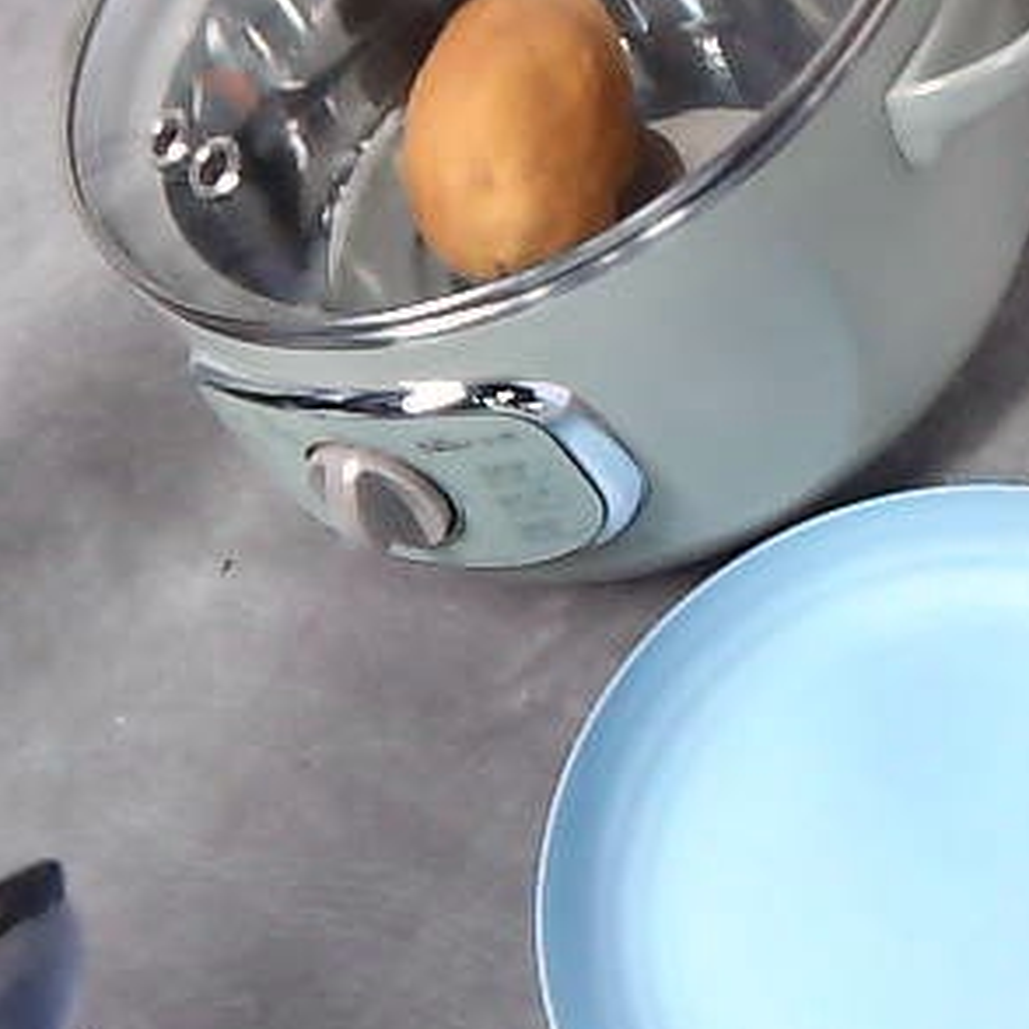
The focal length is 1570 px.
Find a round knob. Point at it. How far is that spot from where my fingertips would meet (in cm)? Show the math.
Where the fingertips would meet: pixel (632, 905), depth ≈ 13.4 cm
Round knob: pixel (383, 502), depth ≈ 39.1 cm
Ahead = object depth − fingertip depth = 39.1 − 13.4 = 25.7 cm
Right of the fingertips ≈ -6.2 cm
Down from the fingertips ≈ -5.0 cm
Distance = √(ahead² + right² + down²) = √(25.7² + (-6.2)² + (-5.0)²) = 26.9 cm
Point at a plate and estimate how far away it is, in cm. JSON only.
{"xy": [897, 789], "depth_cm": 39.5}
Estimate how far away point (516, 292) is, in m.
0.339
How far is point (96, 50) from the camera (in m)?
0.443
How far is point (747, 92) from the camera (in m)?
0.495
